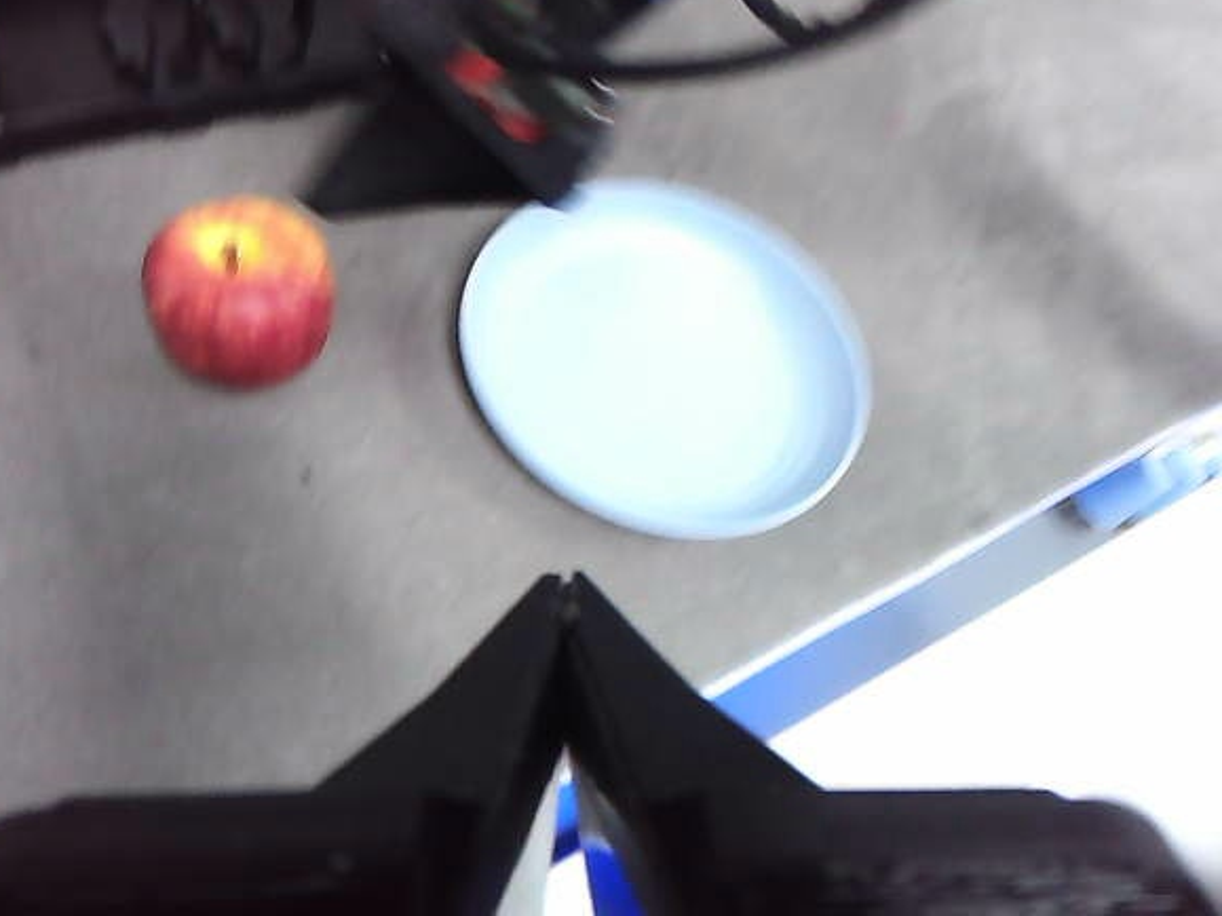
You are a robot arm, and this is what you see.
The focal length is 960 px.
Q1. Planning a pinch grasp on the apple: how wide is it?
A1. 7.0 cm

Q2. 10 cm of clearance, enough for the blue plate?
A2. nope

